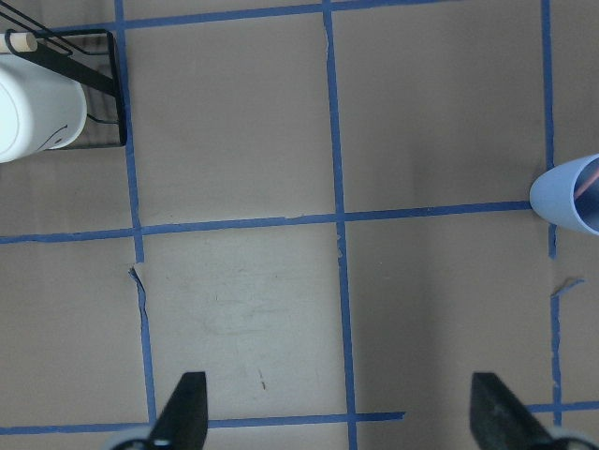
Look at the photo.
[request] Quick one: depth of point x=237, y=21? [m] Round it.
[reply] Approx. 0.49 m.
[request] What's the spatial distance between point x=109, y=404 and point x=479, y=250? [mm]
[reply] Approx. 475 mm.
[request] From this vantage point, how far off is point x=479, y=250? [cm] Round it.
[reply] Approx. 50 cm.
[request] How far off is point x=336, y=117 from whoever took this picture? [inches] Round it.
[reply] Approx. 19 in.
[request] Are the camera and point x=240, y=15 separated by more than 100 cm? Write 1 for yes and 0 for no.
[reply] 0
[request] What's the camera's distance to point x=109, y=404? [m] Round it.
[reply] Approx. 0.53 m.
